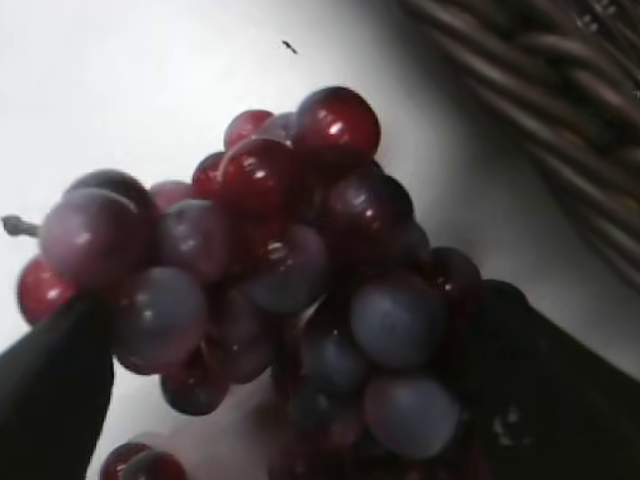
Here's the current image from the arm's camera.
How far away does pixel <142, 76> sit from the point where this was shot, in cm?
Roughly 17.9 centimeters.
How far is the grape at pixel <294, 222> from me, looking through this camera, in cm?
Roughly 12.7 centimeters.
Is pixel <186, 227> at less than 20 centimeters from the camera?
Yes.
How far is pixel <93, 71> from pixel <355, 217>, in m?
Roughly 0.106 meters.
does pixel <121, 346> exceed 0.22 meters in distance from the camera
No.
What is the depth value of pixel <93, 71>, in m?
Roughly 0.180 meters.
